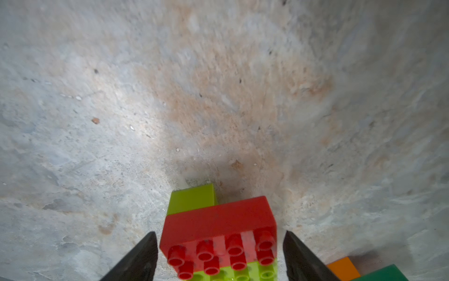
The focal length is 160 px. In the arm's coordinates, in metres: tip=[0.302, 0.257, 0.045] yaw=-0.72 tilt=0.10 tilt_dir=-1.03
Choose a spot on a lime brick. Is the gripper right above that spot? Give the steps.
Lime brick: at (191, 198)
Spot straight below the gripper: (219, 238)
Offset right in the image ≈ -0.017 m
Offset up in the image ≈ 0.010 m
Image right, in the arm's axes = (cos(yaw), sin(yaw)) = (cos(-0.72), sin(-0.72)) = (0.752, -0.659)
Image up, in the arm's axes = (-sin(yaw), cos(yaw)) = (0.659, 0.752)
Move = offset right × image right + offset up × image up = -0.017 × (0.752, -0.659) + 0.010 × (0.659, 0.752) = (-0.006, 0.019) m
Target = tip + move = (0.302, 0.257) + (-0.006, 0.019) = (0.296, 0.276) m
Distance to move = √((-0.006)² + 0.019²) = 0.01992 m
Lined up (within 0.02 m)? 0.01992 < 0.02, so yes
